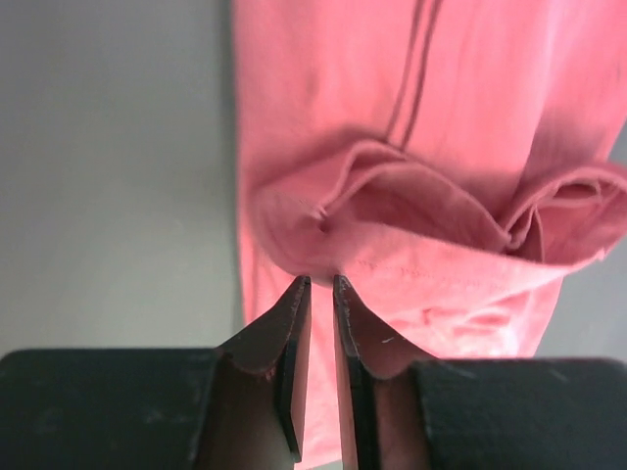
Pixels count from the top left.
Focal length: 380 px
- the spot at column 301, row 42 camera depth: 5.5 in
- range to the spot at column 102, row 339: 6.8 in
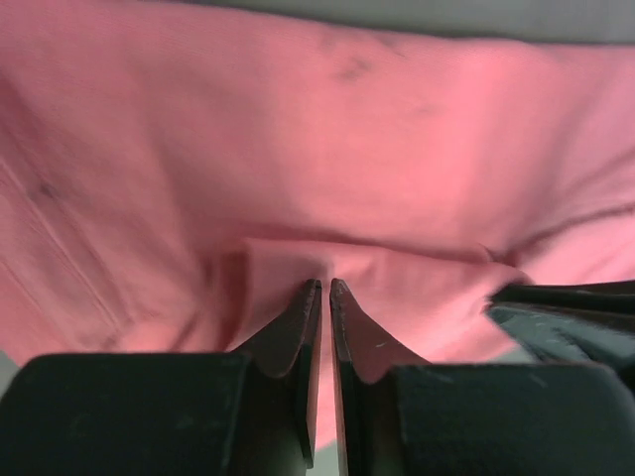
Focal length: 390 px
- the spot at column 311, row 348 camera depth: 4.0 in
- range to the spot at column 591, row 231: 12.1 in
